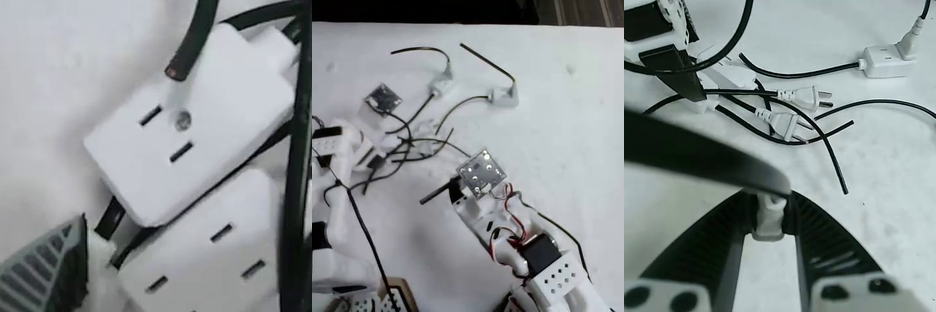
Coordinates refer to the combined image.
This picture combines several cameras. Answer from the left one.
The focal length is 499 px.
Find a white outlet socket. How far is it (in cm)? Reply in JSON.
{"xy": [204, 272], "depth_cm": 13.3}
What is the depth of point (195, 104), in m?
0.125
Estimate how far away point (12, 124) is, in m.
0.148
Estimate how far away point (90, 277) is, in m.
0.134
